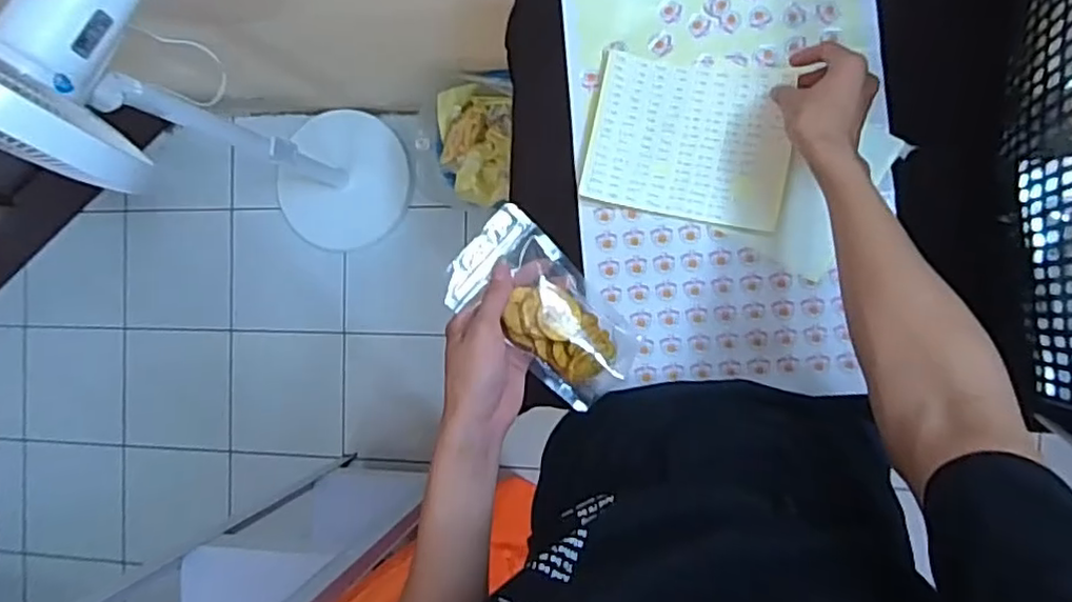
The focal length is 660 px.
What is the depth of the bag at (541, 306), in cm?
55.8
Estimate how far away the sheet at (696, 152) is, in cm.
70.8
